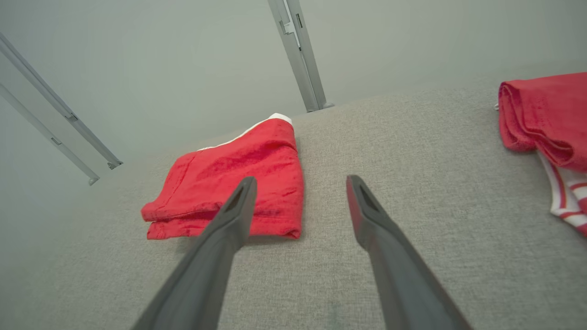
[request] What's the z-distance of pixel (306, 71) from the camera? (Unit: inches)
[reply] 26.7 in
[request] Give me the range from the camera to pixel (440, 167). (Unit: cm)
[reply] 21.4 cm
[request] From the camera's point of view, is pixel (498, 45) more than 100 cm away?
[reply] no
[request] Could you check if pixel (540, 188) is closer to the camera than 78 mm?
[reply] no
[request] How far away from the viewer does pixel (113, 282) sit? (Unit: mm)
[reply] 255 mm
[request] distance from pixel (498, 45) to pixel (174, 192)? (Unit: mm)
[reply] 779 mm
